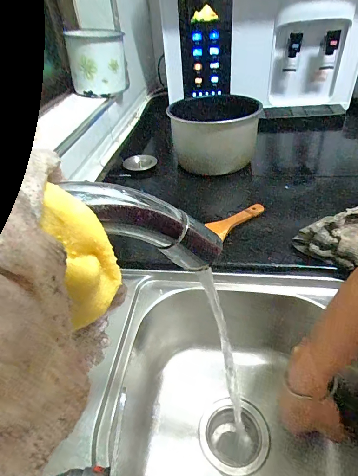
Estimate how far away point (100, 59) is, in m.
0.690
